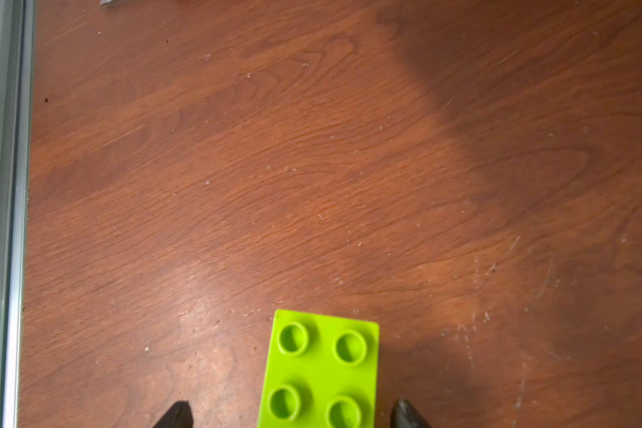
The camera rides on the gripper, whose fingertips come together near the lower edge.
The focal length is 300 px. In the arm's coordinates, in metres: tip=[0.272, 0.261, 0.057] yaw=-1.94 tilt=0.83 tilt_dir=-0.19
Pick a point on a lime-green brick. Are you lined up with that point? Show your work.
Lime-green brick: pixel (319, 403)
Spot straight below the gripper: (294, 419)
Error right in the picture ≈ 0.010 m
Error up in the picture ≈ 0.006 m
Picture right, in the arm's axes = (cos(yaw), sin(yaw)) = (cos(-1.94), sin(-1.94)) = (-0.361, -0.933)
Picture up, in the arm's axes = (-sin(yaw), cos(yaw)) = (0.933, -0.361)
Move = error right × picture right + error up × picture up = 0.010 × (-0.361, -0.933) + 0.006 × (0.933, -0.361) = (0.002, -0.011) m
New position = tip + move = (0.272, 0.261) + (0.002, -0.011) = (0.274, 0.250) m
Length of the move = √(0.002² + (-0.011)²) = 0.011 m
Lined up (within 0.02 m)? 0.011 < 0.02, so yes
